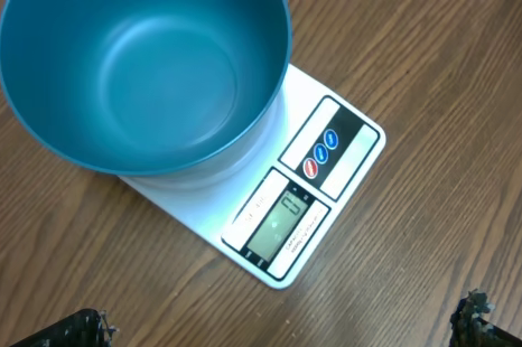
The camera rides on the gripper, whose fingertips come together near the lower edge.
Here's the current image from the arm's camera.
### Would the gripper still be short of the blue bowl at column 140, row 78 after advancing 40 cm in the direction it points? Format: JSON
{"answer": false}

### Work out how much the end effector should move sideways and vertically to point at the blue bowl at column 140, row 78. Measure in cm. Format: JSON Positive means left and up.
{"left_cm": 10.5, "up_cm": 3.7}

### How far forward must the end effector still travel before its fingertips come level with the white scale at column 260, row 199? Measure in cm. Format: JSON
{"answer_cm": 17.3}

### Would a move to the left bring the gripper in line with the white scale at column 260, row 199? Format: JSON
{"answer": true}

